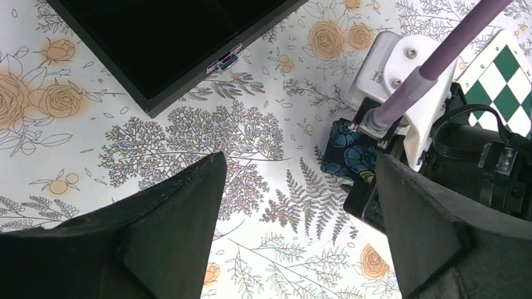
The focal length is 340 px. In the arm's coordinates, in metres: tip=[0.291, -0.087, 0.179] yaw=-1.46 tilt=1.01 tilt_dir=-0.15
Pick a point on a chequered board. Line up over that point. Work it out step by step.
Chequered board: pixel (494, 80)
Spot straight below the gripper: (229, 152)
Gap right in the image: about 0.337 m
Gap up in the image: about 0.092 m
Image right, in the arm's axes = (cos(yaw), sin(yaw)) = (cos(-1.46), sin(-1.46)) = (0.111, -0.994)
Image up, in the arm's axes = (-sin(yaw), cos(yaw)) = (0.994, 0.111)
Move = gap right * image right + gap up * image up = 0.337 * (0.111, -0.994) + 0.092 * (0.994, 0.111) = (0.129, -0.325) m
New position = tip + move = (0.291, -0.087) + (0.129, -0.325) = (0.420, -0.412) m
Distance to move = sqrt(0.129^2 + (-0.325)^2) = 0.350 m
Lined up before moving (within 0.02 m)? 0.350 >= 0.02, so no
